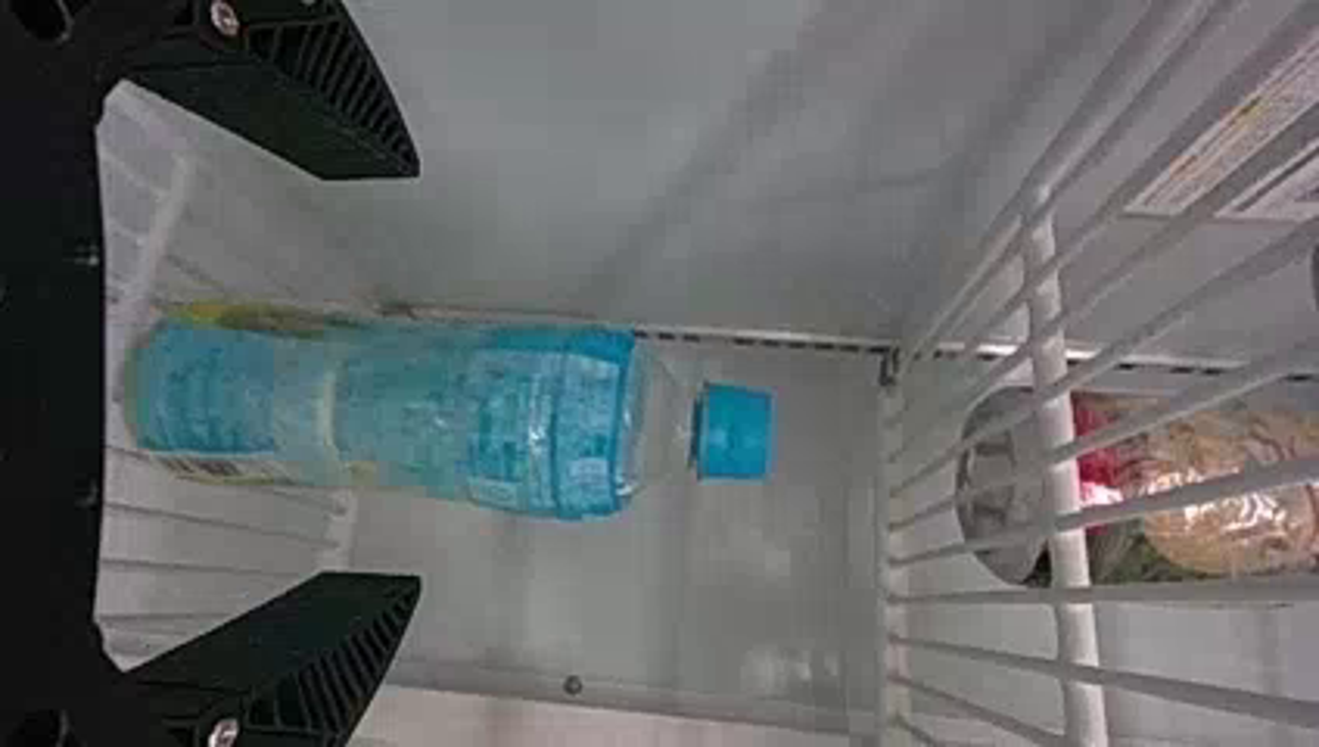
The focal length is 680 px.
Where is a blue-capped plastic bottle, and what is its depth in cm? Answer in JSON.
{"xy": [530, 421], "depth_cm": 19.7}
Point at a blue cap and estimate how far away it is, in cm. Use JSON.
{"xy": [735, 421], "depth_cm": 21.0}
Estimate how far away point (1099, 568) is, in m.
0.198
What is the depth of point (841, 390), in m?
0.373
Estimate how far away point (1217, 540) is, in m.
0.188
